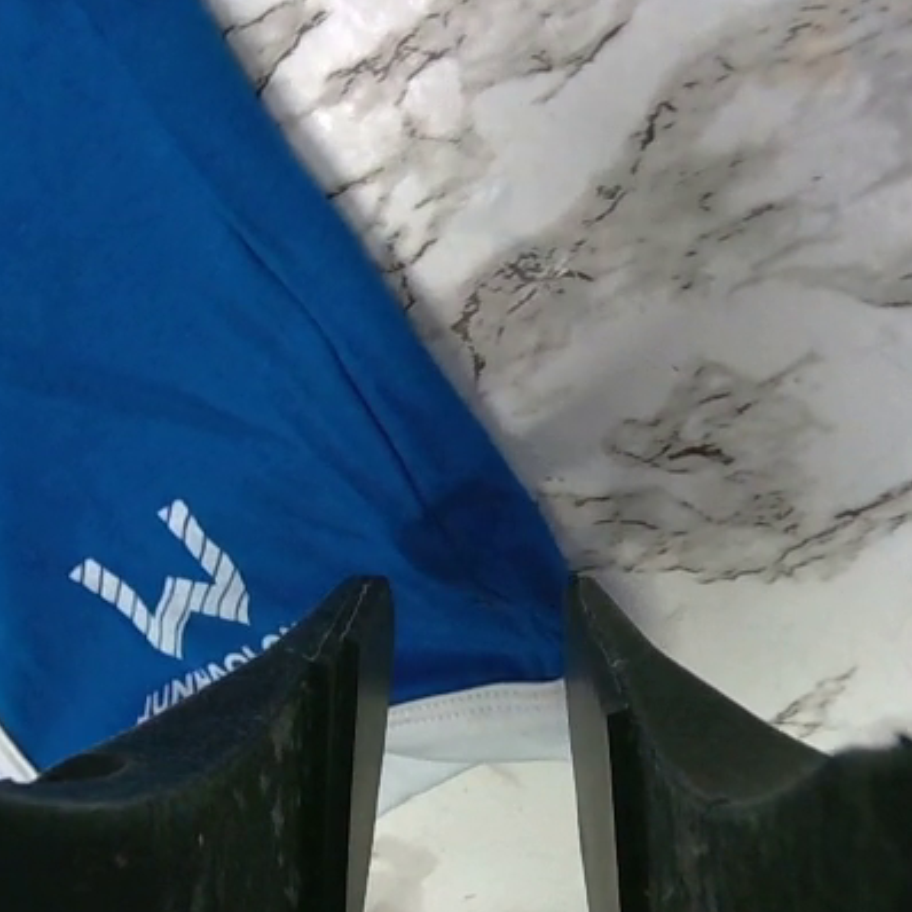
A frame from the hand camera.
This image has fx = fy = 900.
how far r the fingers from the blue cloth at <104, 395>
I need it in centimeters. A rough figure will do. 8 centimeters, roughly.
